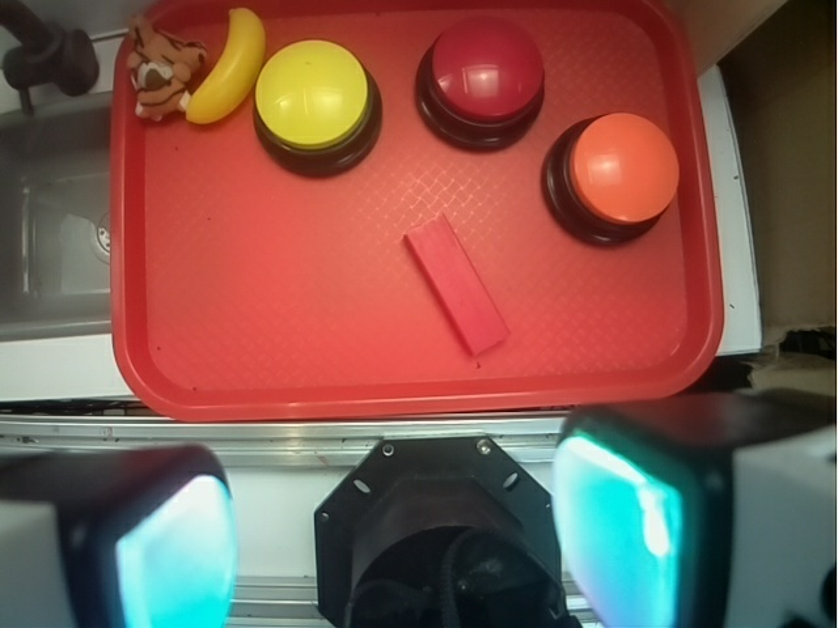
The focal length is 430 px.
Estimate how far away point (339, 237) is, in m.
0.292
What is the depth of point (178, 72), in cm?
27.2
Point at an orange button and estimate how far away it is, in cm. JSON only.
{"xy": [617, 175], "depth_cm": 25.8}
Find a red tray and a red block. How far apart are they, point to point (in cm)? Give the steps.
Red tray: at (392, 380), depth ≈ 28.8 cm
Red block: at (456, 285), depth ≈ 27.7 cm
Difference across the image ≈ 7.4 cm
Depth difference = 28.8 − 27.7 = 1.1 cm
Distance = √(difference across the image² + depth difference²) = √(7.4² + 1.1²) = 7.5 cm
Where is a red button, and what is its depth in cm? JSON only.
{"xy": [483, 68], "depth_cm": 26.1}
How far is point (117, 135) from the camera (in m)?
0.283
